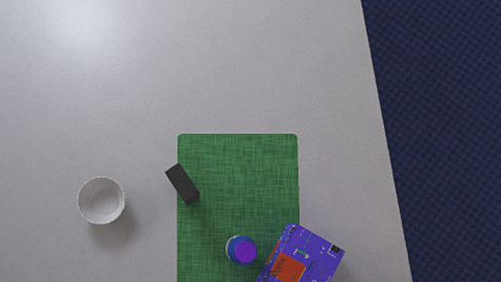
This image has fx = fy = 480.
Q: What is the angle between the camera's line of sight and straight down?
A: 12 degrees
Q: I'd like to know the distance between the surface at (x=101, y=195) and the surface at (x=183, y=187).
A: 0.19 m
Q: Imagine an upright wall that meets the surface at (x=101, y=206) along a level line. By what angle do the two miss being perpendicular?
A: 1 degree
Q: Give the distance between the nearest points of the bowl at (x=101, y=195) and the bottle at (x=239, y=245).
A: 0.18 m
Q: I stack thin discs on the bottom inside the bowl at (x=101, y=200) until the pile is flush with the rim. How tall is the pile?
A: 0.04 m
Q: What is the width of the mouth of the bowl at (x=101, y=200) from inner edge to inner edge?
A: 0.08 m
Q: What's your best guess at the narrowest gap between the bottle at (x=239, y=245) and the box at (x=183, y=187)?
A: 0.09 m
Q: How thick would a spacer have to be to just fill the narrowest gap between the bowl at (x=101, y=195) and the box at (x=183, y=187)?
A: 0.08 m
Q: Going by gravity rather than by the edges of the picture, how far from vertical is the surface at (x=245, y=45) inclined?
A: 90 degrees
